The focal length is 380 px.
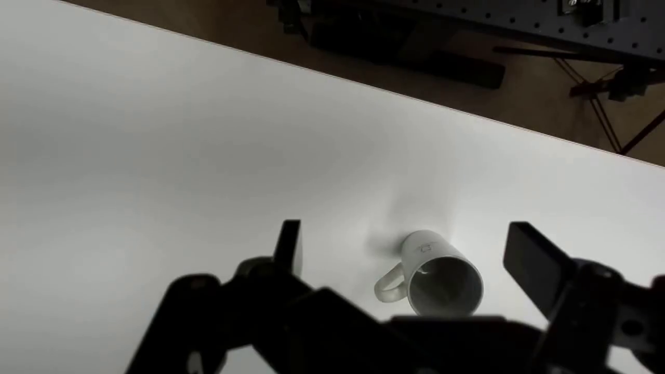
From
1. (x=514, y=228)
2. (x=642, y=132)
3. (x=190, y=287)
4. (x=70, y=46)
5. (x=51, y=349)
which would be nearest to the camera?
(x=190, y=287)

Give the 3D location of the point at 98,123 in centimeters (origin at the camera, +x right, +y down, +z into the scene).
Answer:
(-33.3, -9.2, 53.9)

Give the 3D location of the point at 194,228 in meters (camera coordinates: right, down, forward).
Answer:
(-0.207, 0.059, 0.562)

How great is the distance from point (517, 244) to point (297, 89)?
41.9cm

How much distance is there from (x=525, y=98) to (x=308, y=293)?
1.594 meters

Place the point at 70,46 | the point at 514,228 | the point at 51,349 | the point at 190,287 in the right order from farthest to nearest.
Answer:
the point at 51,349 → the point at 70,46 → the point at 514,228 → the point at 190,287

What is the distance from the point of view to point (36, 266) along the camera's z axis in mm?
585

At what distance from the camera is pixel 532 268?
0.139 metres

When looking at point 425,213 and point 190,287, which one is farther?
point 425,213

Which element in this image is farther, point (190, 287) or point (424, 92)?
point (424, 92)

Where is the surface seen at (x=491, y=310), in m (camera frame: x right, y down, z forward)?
(0.234, 0.183, 0.569)

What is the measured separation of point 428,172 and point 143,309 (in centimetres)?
47.9

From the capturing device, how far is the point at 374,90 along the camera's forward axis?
0.515 metres

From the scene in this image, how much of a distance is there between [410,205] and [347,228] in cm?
9.5

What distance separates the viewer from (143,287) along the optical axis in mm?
583

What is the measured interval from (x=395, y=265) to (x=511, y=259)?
380 mm

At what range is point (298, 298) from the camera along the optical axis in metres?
0.096

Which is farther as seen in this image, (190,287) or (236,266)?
(236,266)

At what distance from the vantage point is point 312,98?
0.520 m

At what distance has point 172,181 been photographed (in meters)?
0.550

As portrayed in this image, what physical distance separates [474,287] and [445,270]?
0.082 meters

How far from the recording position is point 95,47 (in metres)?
0.519

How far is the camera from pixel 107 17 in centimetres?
51.2
